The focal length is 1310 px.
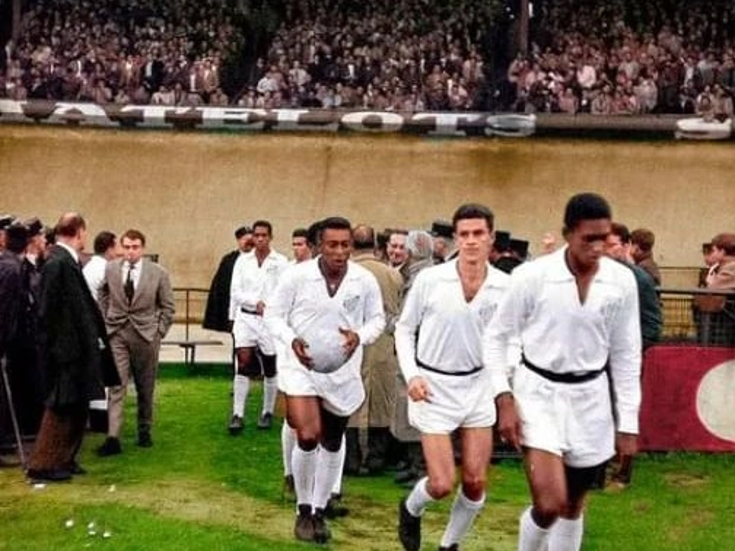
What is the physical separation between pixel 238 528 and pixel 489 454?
1961mm

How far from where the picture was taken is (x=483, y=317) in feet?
24.1

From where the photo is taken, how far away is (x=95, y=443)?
39.0 ft

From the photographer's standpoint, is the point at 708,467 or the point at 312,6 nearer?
the point at 708,467

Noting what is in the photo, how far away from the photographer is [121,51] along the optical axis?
76.8ft

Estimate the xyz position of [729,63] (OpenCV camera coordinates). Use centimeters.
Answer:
(620, -364, 2269)

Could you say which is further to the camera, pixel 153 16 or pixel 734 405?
pixel 153 16

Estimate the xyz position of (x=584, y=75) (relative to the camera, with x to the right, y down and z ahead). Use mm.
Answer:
(3681, -3412, 22435)

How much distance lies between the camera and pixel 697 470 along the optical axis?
37.1 ft

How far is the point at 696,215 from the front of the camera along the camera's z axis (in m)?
21.7

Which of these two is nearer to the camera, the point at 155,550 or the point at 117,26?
the point at 155,550

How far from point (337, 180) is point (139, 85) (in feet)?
12.6

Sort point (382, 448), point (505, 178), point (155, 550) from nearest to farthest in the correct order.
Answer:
point (155, 550), point (382, 448), point (505, 178)

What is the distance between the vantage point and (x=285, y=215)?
21980 mm

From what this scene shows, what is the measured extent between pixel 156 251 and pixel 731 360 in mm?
11967

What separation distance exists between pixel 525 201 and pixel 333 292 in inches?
551

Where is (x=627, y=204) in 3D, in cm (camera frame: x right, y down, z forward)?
(431, -117, 2186)

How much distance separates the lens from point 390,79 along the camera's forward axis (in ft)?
74.8

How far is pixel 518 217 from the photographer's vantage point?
2195 cm

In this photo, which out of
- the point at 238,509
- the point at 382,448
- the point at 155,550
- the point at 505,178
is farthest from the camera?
the point at 505,178

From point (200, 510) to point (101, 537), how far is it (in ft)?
4.30

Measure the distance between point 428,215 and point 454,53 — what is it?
136 inches

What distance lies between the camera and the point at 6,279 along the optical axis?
1050cm
